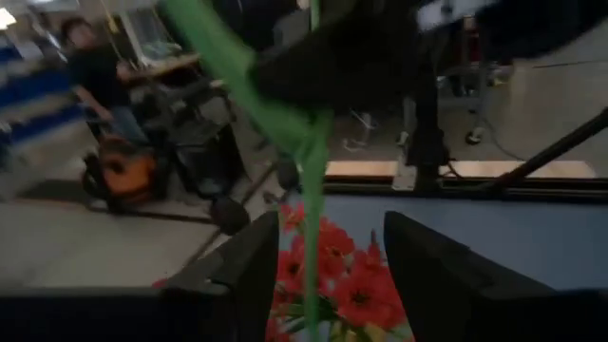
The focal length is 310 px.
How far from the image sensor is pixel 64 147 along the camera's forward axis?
12.101ft

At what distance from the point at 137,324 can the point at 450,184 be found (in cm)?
81.8

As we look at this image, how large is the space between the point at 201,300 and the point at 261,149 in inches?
139.19

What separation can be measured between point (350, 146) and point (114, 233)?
2228 millimetres

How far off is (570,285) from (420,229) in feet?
1.929

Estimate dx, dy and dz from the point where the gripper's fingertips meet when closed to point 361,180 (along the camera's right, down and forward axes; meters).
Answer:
(0.147, -0.001, 0.764)

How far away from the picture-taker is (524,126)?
2792 mm

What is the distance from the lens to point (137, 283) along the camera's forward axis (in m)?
1.998

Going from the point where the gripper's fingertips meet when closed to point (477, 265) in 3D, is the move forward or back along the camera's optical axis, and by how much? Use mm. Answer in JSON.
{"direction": "back", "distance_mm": 42}

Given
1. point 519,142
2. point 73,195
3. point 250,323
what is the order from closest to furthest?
1. point 250,323
2. point 519,142
3. point 73,195

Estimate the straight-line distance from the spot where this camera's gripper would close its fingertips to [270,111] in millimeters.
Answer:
56

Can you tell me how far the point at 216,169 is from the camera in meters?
2.688

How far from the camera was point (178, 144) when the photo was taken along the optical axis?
2588mm

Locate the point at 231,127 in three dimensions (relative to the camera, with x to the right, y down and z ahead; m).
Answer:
(-0.692, -0.435, 2.851)

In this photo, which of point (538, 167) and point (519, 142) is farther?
point (519, 142)

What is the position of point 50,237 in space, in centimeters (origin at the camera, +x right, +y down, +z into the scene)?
(-231.0, 57.2, 275.4)

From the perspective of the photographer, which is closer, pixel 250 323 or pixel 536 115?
pixel 250 323

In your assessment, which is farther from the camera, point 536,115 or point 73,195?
point 73,195

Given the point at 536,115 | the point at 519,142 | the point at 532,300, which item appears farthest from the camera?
the point at 536,115

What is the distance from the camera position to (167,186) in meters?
3.142

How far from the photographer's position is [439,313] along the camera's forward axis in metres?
0.071

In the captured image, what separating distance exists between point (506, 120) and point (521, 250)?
2.941m

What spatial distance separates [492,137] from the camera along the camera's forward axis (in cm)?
277.4

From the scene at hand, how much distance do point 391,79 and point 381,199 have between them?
68.5 centimetres

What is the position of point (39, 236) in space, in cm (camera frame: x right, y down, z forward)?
(-246.7, 56.8, 281.6)

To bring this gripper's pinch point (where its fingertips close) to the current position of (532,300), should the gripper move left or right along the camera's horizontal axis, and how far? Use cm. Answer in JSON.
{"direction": "right", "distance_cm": 2.4}

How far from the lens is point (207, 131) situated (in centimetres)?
272.0
